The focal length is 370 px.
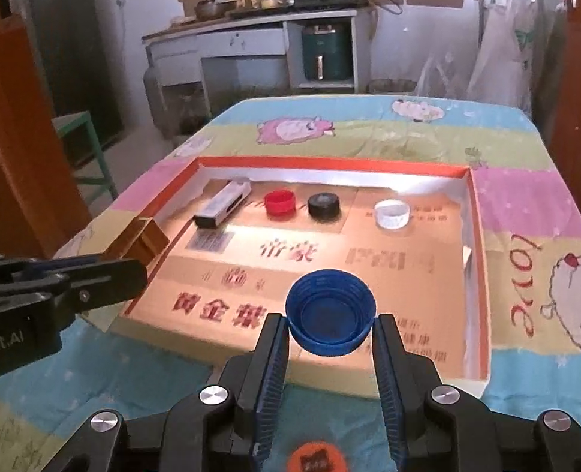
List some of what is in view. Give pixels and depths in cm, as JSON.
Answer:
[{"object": "blue cap", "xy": [330, 313], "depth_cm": 12.7}, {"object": "orange cap", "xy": [319, 467], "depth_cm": 15.8}]

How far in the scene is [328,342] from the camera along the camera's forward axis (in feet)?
0.391

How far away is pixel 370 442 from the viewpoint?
6.82 inches

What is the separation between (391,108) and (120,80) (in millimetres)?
2770

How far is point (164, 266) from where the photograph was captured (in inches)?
12.35

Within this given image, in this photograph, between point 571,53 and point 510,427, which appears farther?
point 571,53

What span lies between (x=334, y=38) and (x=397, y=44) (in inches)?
16.89

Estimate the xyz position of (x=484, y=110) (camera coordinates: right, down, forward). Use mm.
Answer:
(318, -210, 530)

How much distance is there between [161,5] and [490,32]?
2133 mm

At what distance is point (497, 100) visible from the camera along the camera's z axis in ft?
3.930

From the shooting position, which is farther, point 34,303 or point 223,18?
point 223,18

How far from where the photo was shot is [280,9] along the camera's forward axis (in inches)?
59.22

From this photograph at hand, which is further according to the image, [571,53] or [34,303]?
[571,53]

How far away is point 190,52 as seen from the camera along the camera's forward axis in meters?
1.764

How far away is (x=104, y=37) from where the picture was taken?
2400 mm

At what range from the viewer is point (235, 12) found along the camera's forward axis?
156.5 cm

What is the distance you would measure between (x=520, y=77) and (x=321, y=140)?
112.3 cm

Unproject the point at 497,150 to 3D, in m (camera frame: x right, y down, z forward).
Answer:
(0.264, -0.111, 0.414)
